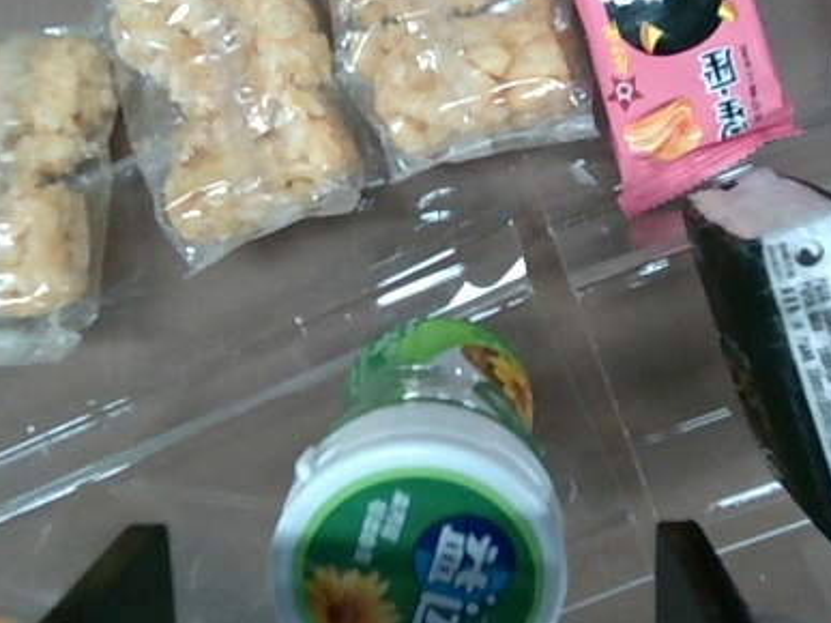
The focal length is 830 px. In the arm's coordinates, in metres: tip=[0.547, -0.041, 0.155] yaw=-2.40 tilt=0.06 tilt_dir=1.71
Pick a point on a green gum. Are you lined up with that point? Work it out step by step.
Green gum: pixel (415, 555)
Going straight down, the gripper lands at: (421, 530)
Error right in the image: about -0.001 m
Error up in the image: about -0.001 m
Image right, in the arm's axes = (cos(yaw), sin(yaw)) = (cos(-2.40), sin(-2.40)) = (-0.737, -0.675)
Image up, in the arm's axes = (-sin(yaw), cos(yaw)) = (0.675, -0.737)
Move = error right * image right + error up * image up = -0.001 * (-0.737, -0.675) + (-0.001) * (0.675, -0.737) = (0.000, 0.001) m
Target = tip + move = (0.547, -0.041) + (0.000, 0.001) = (0.547, -0.040) m
Length of the move = sqrt(0.000^2 + 0.001^2) = 0.001 m
Lined up (within 0.02 m)? 0.001 < 0.02, so yes
